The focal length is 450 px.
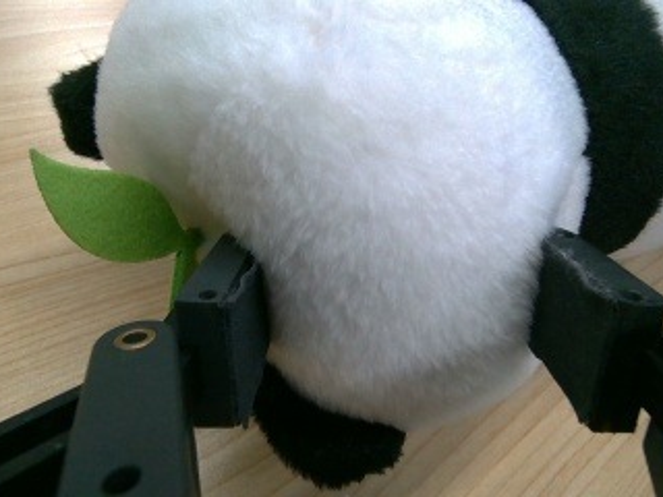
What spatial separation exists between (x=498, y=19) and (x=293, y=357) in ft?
0.292

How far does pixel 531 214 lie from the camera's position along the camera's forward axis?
8.5 cm

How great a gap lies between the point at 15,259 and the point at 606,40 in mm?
187

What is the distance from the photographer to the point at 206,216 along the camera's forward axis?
95 millimetres

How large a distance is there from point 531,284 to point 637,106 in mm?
59

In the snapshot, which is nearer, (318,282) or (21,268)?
(318,282)

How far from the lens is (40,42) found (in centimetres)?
22.7

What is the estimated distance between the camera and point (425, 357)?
86 mm

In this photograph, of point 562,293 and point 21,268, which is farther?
point 21,268

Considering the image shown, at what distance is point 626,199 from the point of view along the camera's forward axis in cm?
11.7

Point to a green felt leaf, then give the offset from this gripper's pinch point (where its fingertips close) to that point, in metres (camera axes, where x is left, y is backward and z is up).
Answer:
(106,212), offset (0.062, 0.015, 0.015)

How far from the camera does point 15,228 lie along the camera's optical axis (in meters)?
0.162

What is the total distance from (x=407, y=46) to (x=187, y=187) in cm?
5.4

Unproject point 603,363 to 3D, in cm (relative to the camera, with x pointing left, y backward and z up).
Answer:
(-4.3, -6.9, -1.8)

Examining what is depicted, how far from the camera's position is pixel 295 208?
9.4cm

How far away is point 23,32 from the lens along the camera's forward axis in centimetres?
22.9

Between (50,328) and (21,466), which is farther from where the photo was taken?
(50,328)

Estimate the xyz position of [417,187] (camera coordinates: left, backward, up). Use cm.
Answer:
(-1.8, -9.1, 1.2)
